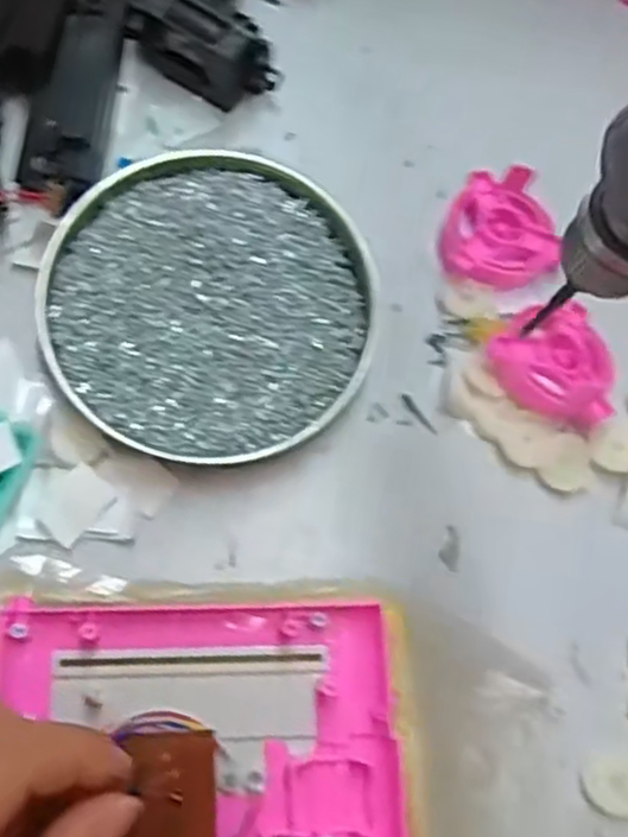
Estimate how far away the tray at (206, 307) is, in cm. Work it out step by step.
Edges: (35, 307), (375, 307)
Actual size ≈ 14.4 cm
Size in pixels = 375 - 35 = 340 px
Focal length ≈ 850 px
Distance = focal length · actual size / size in pixels = 850 · 14.4 / 340 = 36.0 cm
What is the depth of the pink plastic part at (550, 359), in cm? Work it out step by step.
Edges: (571, 300), (571, 428)
Actual size ≈ 5.4 cm
Size in pixels = 428 - 300 = 128 px
Distance = focal length · actual size / size in pixels = 850 · 5.4 / 128 = 35.9 cm
